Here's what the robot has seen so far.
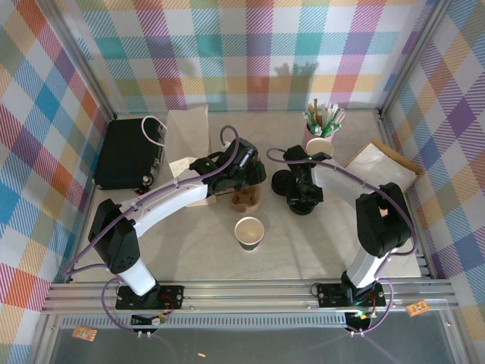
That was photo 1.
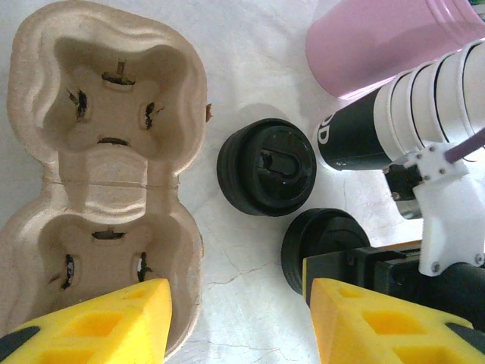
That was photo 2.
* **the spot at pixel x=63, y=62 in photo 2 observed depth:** 177 mm
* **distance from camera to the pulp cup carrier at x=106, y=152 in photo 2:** 173 mm
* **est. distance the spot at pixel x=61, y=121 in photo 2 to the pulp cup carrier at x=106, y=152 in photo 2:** 39 mm
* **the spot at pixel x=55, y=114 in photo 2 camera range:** 172 mm
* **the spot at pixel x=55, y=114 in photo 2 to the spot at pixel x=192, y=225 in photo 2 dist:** 104 mm
